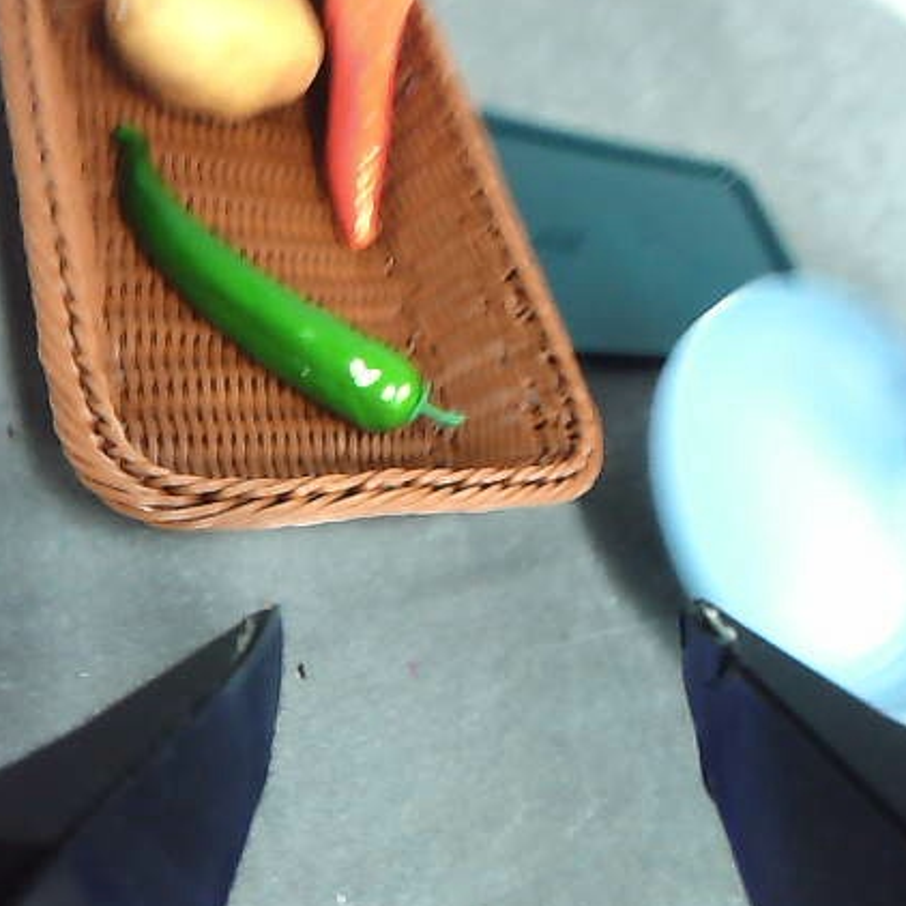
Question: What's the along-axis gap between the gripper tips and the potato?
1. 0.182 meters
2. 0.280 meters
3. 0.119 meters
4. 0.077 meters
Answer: 2

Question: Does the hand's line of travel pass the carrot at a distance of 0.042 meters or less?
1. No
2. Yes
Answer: 1

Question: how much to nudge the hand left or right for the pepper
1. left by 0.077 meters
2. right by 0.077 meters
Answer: 1

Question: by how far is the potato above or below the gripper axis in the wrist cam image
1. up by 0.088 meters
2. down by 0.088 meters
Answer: 1

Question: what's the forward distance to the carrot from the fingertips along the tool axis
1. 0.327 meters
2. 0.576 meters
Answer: 1

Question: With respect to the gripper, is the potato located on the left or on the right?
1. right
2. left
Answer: 2

